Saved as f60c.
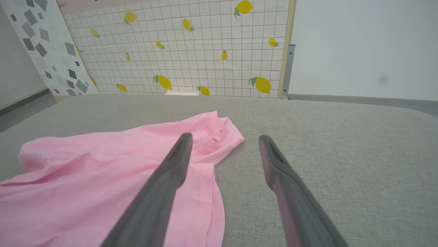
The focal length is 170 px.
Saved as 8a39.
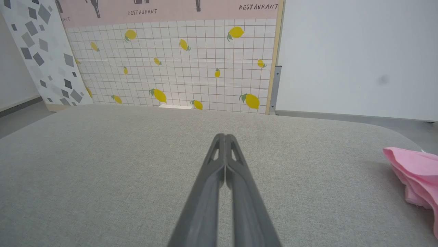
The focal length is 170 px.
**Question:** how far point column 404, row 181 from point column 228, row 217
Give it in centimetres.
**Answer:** 28.1

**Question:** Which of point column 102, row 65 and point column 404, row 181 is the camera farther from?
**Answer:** point column 102, row 65

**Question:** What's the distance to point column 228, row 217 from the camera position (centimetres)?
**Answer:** 22.3

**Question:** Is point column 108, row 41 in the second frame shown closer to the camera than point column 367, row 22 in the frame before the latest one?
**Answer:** no

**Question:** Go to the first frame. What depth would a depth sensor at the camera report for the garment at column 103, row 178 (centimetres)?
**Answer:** 21.5

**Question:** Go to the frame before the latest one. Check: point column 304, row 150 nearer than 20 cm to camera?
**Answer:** no

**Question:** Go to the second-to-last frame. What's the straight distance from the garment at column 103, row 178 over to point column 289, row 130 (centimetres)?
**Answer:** 29.5

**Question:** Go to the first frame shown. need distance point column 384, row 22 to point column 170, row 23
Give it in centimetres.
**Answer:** 103.6

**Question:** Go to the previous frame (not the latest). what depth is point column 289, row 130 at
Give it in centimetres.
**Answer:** 30.4

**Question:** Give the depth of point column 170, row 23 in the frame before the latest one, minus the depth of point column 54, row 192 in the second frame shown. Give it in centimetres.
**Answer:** 58.6

